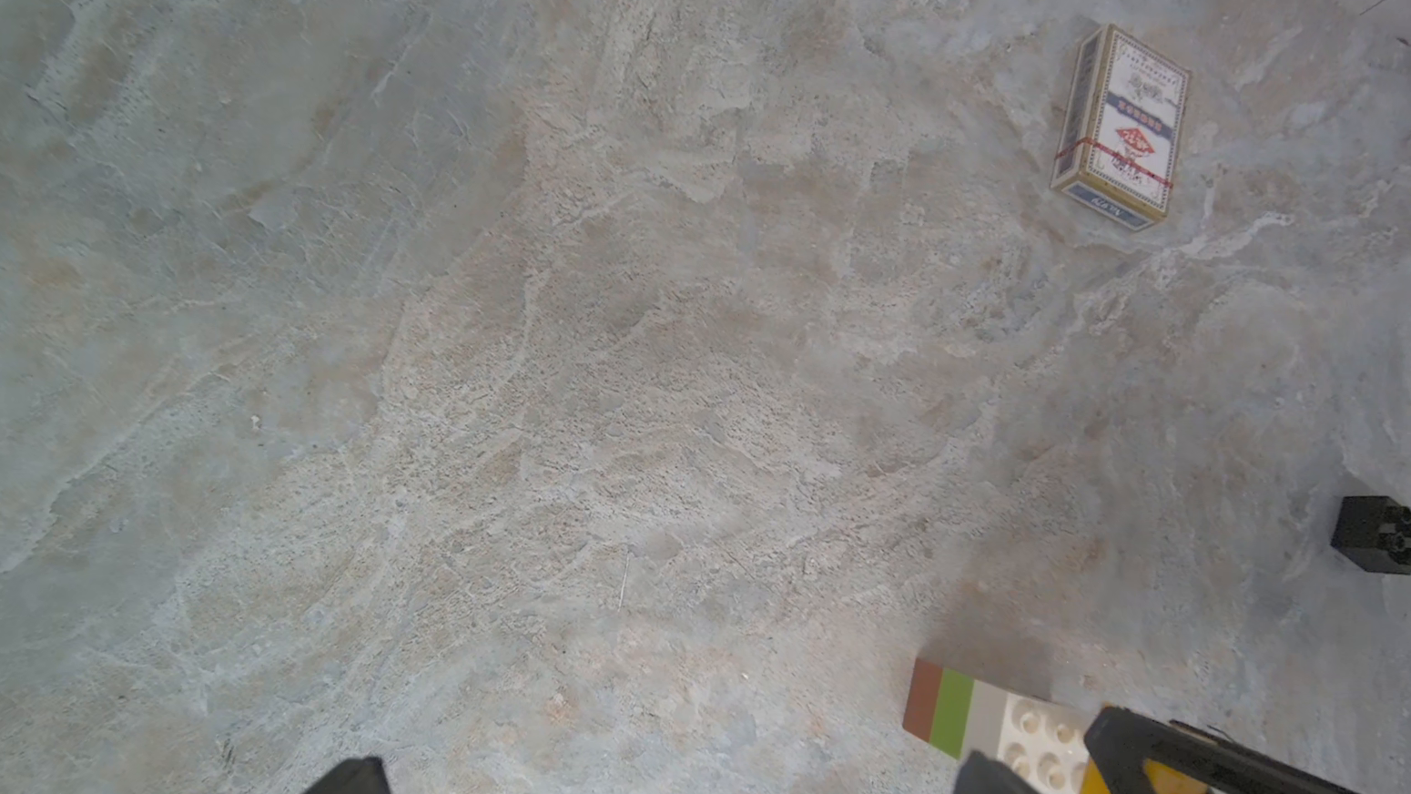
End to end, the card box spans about 9.0 cm.
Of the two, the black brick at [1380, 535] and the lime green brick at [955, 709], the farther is the black brick.
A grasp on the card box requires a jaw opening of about 6.3 cm.
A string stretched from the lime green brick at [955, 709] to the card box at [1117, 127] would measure 28.7 cm.
